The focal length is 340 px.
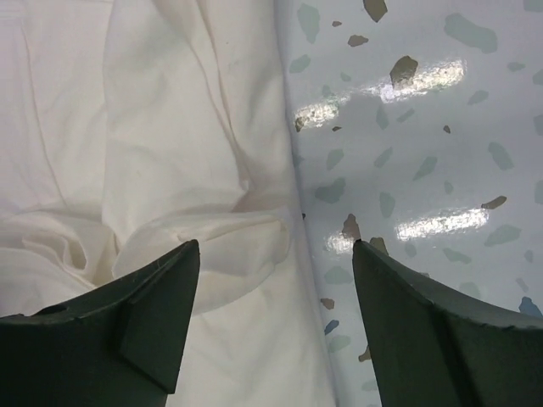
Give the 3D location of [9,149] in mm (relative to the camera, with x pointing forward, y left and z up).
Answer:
(270, 220, 48)

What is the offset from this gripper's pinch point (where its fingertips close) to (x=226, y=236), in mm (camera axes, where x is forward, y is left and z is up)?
(74, 33, 0)

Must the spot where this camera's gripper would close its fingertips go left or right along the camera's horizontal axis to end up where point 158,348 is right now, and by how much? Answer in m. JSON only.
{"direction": "left", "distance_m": 0.035}

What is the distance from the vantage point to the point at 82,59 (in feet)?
0.774

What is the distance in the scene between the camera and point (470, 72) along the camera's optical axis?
0.187m

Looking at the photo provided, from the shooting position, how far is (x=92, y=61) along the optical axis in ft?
0.770

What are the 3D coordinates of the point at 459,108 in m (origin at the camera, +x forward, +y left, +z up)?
(0.193, -0.106, 0.058)

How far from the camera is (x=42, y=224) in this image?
0.282 meters

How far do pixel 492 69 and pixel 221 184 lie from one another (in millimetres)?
179

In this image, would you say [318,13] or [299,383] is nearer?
[318,13]

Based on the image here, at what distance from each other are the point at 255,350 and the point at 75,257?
6.79 inches

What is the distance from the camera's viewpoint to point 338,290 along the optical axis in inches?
9.40

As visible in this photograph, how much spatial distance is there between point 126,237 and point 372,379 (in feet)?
0.724

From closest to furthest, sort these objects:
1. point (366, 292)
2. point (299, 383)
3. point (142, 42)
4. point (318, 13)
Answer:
point (366, 292), point (318, 13), point (142, 42), point (299, 383)

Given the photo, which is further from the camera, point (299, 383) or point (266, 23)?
point (299, 383)

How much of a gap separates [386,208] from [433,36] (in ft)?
0.337

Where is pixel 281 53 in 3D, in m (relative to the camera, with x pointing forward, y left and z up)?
(0.206, -0.002, 0.096)

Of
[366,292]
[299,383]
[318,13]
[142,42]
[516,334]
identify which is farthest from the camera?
[299,383]

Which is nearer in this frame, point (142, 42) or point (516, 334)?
point (516, 334)

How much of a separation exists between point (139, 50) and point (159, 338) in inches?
7.94

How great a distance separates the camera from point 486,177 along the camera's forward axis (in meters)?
0.199

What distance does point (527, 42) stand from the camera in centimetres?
17.7

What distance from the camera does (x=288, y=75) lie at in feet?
0.685

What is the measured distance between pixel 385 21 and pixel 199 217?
16.8cm

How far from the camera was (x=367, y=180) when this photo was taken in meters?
0.215

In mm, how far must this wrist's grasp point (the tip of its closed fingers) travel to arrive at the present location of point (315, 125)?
99

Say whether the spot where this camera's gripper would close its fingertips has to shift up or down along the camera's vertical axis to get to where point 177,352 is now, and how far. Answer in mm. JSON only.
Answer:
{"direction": "down", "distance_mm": 33}
